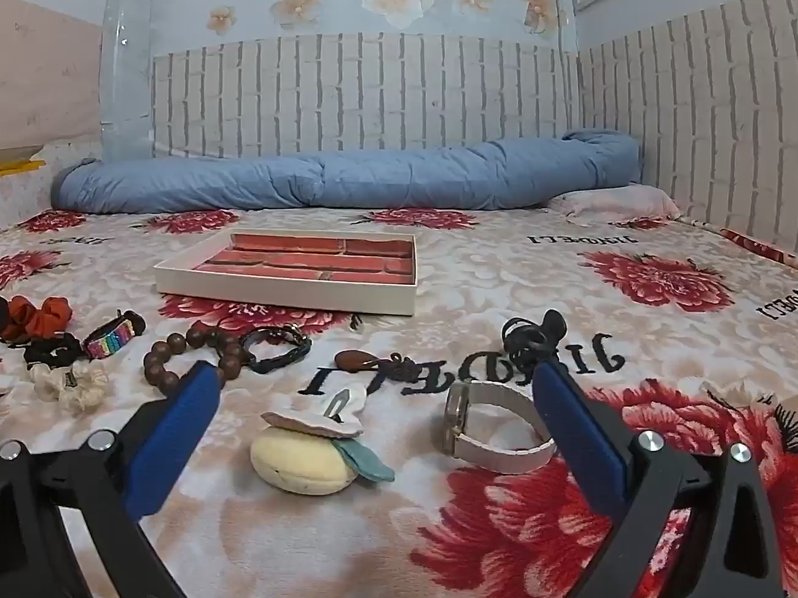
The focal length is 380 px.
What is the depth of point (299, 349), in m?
0.312
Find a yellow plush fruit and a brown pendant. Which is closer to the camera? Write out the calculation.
Yellow plush fruit: pixel (299, 463), depth ≈ 15.2 cm
Brown pendant: pixel (347, 360), depth ≈ 30.8 cm
Compare the depths: 15.2 < 30.8
Closer: yellow plush fruit
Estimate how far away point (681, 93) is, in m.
0.766
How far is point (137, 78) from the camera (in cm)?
129.0
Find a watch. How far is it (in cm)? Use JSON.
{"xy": [456, 443], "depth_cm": 19.1}
